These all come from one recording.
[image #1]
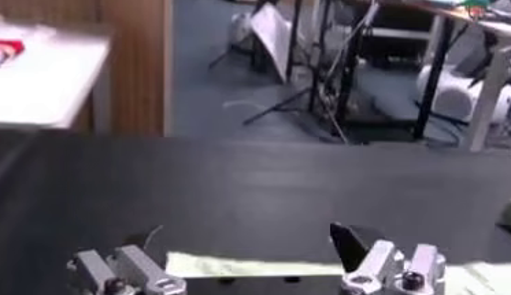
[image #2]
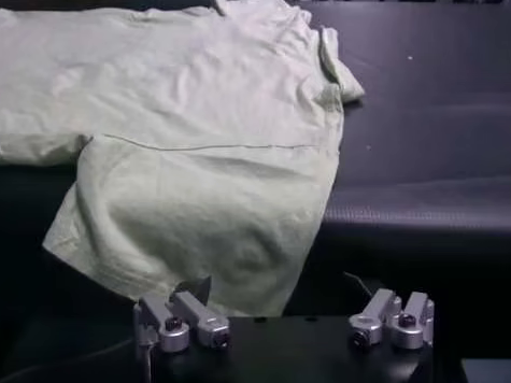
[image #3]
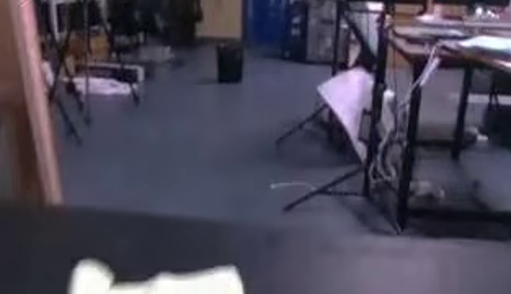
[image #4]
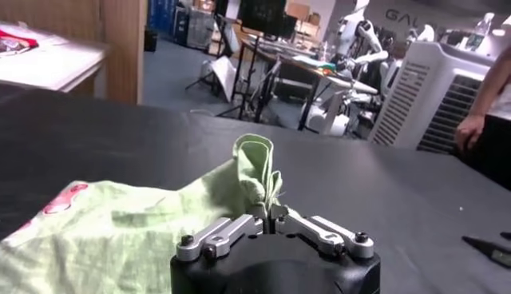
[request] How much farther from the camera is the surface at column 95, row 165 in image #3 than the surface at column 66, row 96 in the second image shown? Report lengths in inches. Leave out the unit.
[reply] 104.7
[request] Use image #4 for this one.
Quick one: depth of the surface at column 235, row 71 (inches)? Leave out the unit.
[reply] 138.1
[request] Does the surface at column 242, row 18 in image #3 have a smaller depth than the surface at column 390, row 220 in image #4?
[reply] no
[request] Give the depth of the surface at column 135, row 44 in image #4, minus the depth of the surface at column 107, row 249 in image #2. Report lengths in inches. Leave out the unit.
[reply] 27.3
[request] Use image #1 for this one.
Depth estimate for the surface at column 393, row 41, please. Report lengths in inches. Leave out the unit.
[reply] 153.3
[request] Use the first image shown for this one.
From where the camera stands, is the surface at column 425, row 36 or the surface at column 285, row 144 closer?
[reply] surface at column 285, row 144
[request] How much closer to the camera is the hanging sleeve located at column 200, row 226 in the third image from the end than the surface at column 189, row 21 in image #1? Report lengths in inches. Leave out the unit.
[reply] 171.1
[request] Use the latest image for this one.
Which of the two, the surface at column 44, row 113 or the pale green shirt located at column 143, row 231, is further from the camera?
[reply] surface at column 44, row 113
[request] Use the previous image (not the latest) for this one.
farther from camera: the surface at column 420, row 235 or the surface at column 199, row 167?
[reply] surface at column 199, row 167
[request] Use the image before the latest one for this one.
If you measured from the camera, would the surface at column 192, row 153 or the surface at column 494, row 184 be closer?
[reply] surface at column 494, row 184
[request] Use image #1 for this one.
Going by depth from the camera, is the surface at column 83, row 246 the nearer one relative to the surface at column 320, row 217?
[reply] yes
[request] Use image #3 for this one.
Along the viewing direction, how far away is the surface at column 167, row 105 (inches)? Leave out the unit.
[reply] 171.6
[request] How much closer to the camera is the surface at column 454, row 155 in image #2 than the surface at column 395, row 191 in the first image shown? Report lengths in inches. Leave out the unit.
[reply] 9.0
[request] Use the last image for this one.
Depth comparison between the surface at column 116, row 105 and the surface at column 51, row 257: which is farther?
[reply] surface at column 116, row 105
